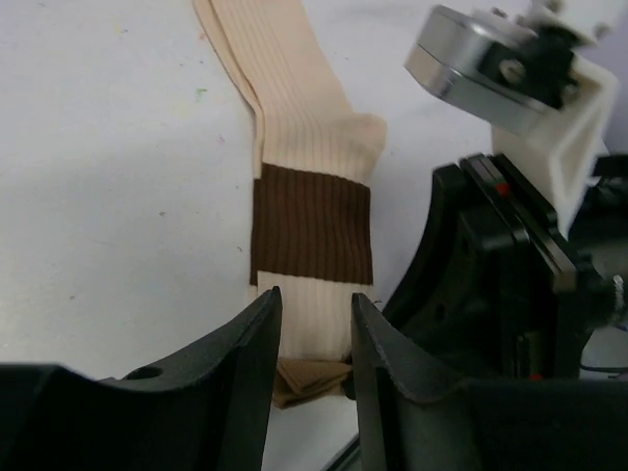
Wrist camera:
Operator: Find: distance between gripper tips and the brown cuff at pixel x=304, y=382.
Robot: Around 75 mm to the brown cuff at pixel x=304, y=382.
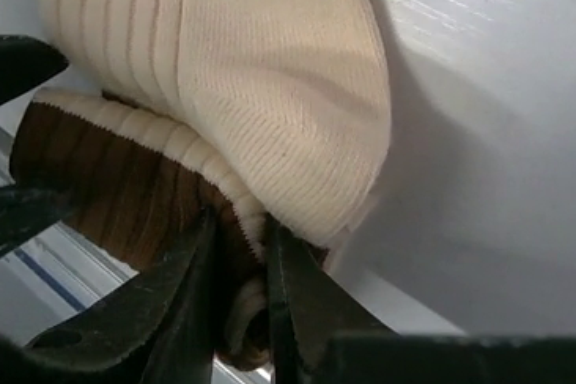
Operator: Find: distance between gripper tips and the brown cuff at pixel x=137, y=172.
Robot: Around 28 mm to the brown cuff at pixel x=137, y=172.
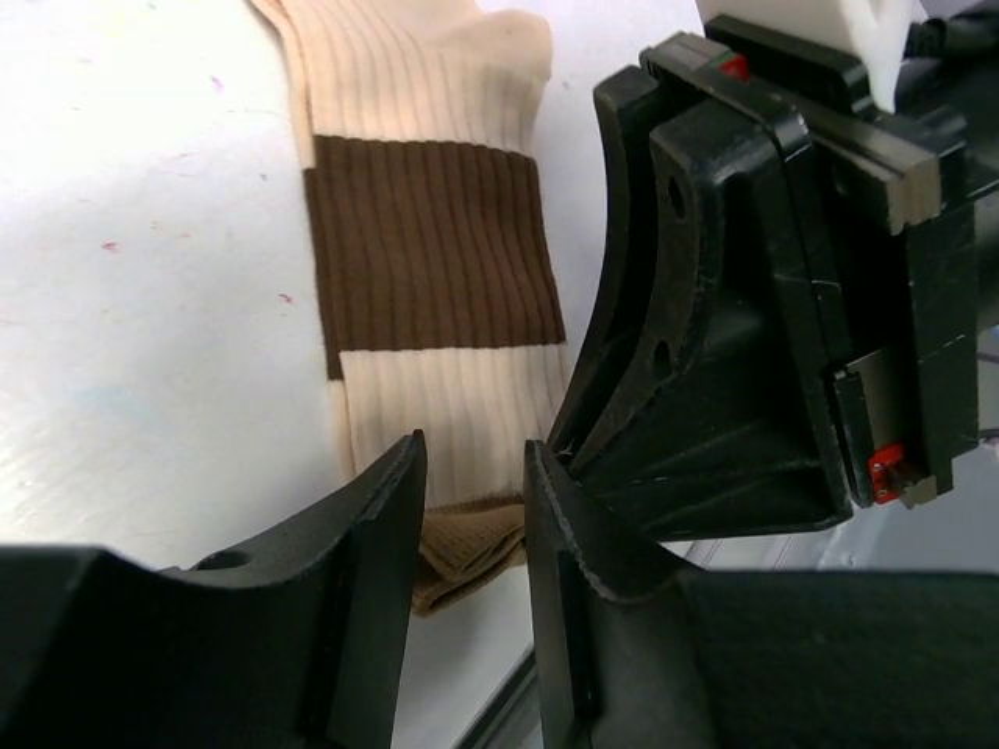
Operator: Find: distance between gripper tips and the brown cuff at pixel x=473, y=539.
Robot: Around 29 mm to the brown cuff at pixel x=473, y=539.
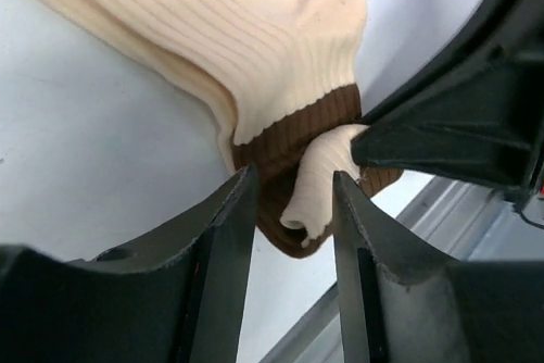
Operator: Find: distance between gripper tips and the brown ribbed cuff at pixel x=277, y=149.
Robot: Around 39 mm to the brown ribbed cuff at pixel x=277, y=149.
